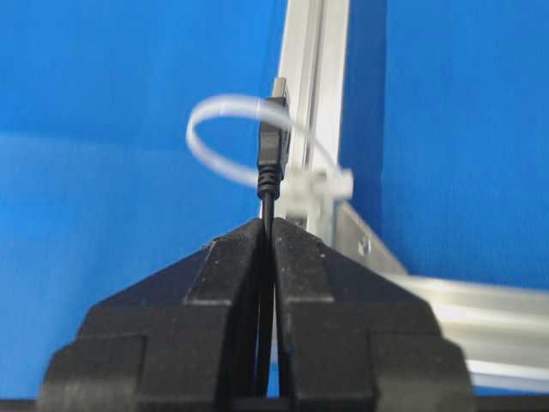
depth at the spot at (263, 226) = 154 mm
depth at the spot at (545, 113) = 275 mm
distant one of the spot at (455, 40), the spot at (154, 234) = the spot at (455, 40)
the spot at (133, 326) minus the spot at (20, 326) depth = -153 mm
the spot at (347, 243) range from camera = 218 mm
